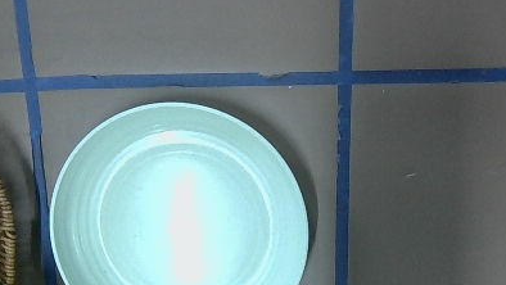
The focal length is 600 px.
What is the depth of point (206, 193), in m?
0.46
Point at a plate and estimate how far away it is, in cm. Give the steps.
Position in the image: (179, 231)
Endpoints: (50, 229), (307, 229)
Apparent size = 307 - 50 = 257 px
True size ~ 19.5 cm
Depth = focal length * true size / apparent size = 600 * 19.5 / 257 = 45.5 cm
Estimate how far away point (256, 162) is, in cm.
44.5
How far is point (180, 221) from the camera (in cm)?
46.8
